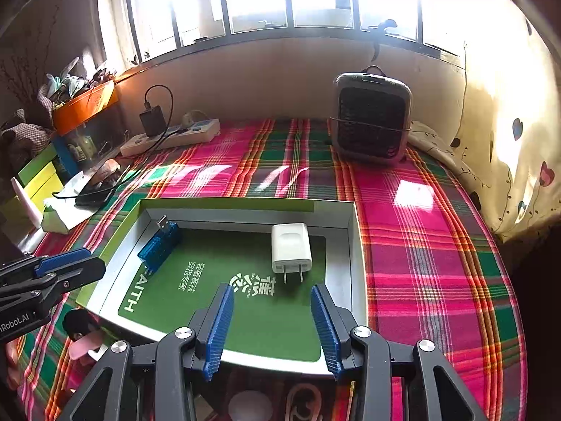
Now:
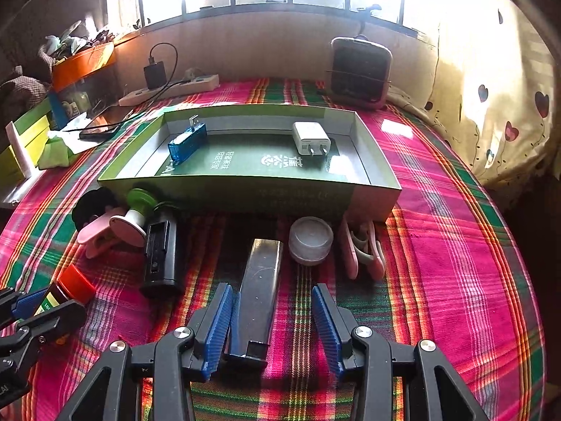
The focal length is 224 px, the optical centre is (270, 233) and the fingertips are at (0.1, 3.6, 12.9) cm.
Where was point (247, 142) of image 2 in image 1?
[221, 247]
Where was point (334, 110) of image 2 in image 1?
[327, 200]
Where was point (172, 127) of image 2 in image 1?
[153, 213]
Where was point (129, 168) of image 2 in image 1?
[100, 288]
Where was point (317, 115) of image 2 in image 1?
[306, 208]
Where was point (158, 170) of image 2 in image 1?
[132, 280]
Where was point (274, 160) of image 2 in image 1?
[244, 282]
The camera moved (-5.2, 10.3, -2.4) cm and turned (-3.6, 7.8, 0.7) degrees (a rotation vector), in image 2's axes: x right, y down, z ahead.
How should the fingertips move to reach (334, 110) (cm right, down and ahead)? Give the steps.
Match in image 1: (327, 200)
Lens distortion: too large to triangulate
Estimated depth ≈ 22.8 cm
Right of the camera ≈ 7.6 cm
Down from the camera ≈ -14.5 cm
From the fingertips = (right, down, depth) − fingertips = (7.6, -14.5, 22.8) − (0.1, 3.6, 12.9) = (7.5, -18.1, 9.9) cm
Between the fingers? no
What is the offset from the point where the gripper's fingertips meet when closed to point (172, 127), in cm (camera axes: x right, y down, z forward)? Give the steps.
Match in image 1: (153, 213)
Lens distortion: too large to triangulate
Estimated depth ≈ 25.2 cm
Right of the camera ≈ -12.9 cm
Down from the camera ≈ -14.0 cm
From the fingertips = (right, down, depth) − fingertips = (-12.9, -14.0, 25.2) − (0.1, 3.6, 12.9) = (-13.0, -17.6, 12.3) cm
Between the fingers? no
